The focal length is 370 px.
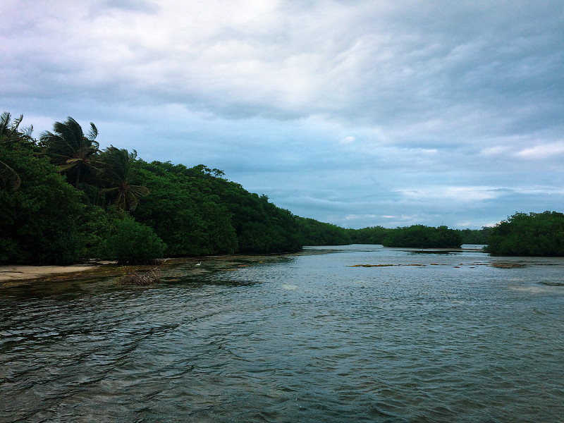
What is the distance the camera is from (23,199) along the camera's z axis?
32656 millimetres

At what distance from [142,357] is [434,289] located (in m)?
24.4

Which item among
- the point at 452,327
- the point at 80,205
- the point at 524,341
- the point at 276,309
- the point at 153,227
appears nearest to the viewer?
the point at 524,341

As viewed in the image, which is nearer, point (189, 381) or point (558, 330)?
point (189, 381)

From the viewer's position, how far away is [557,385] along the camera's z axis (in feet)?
30.3

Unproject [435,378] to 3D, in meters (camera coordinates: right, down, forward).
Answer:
(4.02, 4.39, 9.74)

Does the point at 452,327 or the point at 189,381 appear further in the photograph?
the point at 452,327

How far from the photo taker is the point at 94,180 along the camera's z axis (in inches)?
2181

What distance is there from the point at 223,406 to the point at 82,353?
5848 millimetres

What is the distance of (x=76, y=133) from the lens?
52406mm

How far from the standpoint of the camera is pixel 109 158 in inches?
2099

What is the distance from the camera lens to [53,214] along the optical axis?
37438 mm

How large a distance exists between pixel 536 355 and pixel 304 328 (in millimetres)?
8002

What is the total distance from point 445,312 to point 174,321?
13561 millimetres

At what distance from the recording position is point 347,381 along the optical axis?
9.55 m

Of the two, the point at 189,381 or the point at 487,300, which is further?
the point at 487,300

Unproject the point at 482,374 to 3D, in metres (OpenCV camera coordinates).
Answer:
(5.44, 4.42, 10.08)

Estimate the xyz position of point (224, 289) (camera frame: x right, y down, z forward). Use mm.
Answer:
(-4154, 5632, 26875)

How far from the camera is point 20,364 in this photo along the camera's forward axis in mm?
10086

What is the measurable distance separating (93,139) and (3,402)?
2187 inches

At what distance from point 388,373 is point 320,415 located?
339 centimetres

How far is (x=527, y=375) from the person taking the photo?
1003 cm

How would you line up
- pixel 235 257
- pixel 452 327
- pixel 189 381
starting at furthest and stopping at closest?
pixel 235 257 > pixel 452 327 > pixel 189 381
